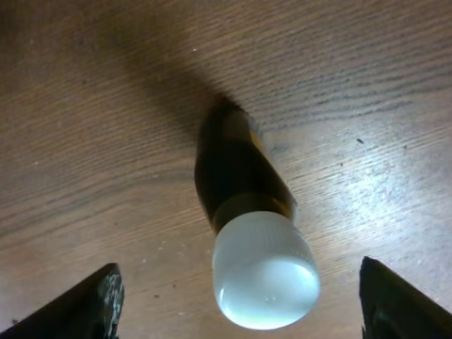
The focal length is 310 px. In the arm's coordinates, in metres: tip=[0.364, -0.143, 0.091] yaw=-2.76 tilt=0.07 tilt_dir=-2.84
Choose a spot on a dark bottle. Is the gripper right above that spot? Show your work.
Dark bottle: at (266, 279)
Going straight down, the gripper lands at: (228, 280)
Error right in the picture ≈ 0.009 m
Error up in the picture ≈ 0.012 m
Picture right, in the arm's axes = (cos(yaw), sin(yaw)) = (cos(-2.76), sin(-2.76)) = (-0.928, -0.372)
Picture up, in the arm's axes = (-sin(yaw), cos(yaw)) = (0.372, -0.928)
Move = error right × picture right + error up × picture up = 0.009 × (-0.928, -0.372) + 0.012 × (0.372, -0.928) = (-0.004, -0.014) m
Goal = tip + move = (0.364, -0.143) + (-0.004, -0.014) = (0.360, -0.157) m
Distance to move = √((-0.004)² + (-0.014)²) = 0.015 m
Lined up (within 0.02 m)? 0.015 < 0.02, so yes
